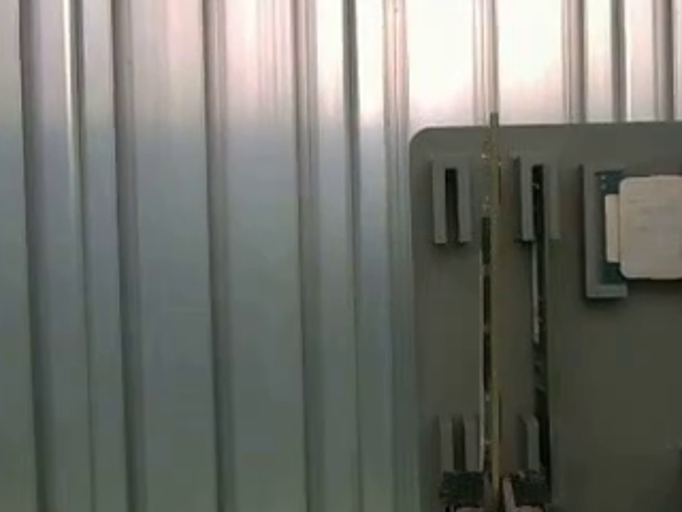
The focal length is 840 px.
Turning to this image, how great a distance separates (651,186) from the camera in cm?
33.9

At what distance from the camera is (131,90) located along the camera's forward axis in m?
0.382

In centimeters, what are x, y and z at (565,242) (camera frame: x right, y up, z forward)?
(9.7, 0.6, 35.5)

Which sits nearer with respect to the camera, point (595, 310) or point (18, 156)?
point (595, 310)

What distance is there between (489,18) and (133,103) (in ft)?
0.531

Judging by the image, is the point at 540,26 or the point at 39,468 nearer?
the point at 540,26

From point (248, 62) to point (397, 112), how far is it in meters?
0.069

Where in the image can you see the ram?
(495, 316)

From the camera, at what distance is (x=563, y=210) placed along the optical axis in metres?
0.353

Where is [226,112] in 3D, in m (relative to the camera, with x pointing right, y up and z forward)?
(-0.049, 0.064, 0.378)

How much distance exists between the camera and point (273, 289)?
1.240 feet

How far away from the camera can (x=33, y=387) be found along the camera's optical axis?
0.389 meters

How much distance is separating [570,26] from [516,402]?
0.168 meters

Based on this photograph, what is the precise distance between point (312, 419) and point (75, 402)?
0.105 metres

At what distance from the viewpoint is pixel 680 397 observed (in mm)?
354

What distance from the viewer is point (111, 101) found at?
38.2cm

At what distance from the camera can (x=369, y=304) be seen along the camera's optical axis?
0.374 meters

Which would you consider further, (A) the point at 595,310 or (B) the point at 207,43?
(B) the point at 207,43
